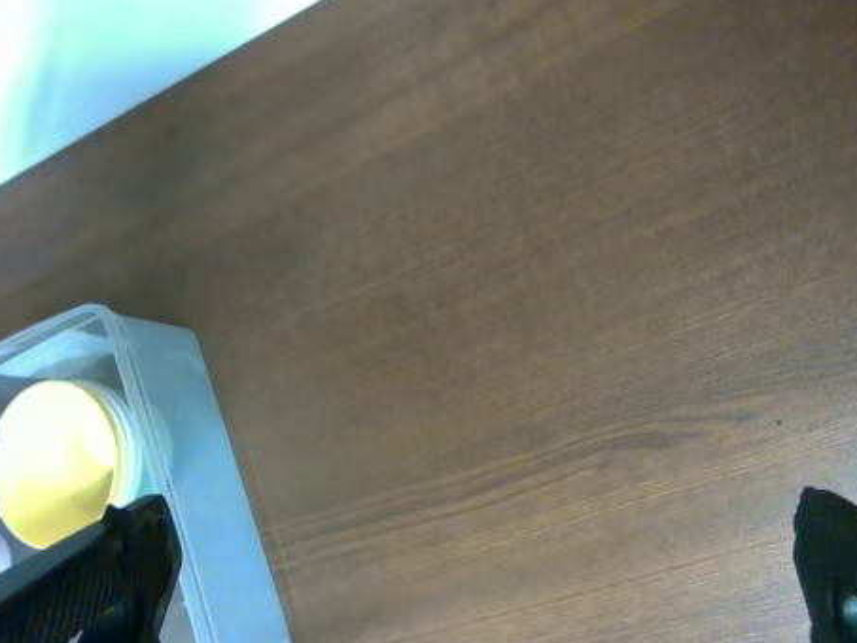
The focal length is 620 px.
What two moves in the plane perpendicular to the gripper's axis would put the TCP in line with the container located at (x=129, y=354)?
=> In the gripper frame, pointing the fingers straight at the container located at (x=129, y=354) calls for a shift of 0.230 metres left and 0.129 metres down.
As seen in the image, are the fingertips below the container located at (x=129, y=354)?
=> Yes.
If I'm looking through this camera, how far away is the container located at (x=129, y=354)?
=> Judging by eye, the container located at (x=129, y=354) is 0.408 metres from the camera.
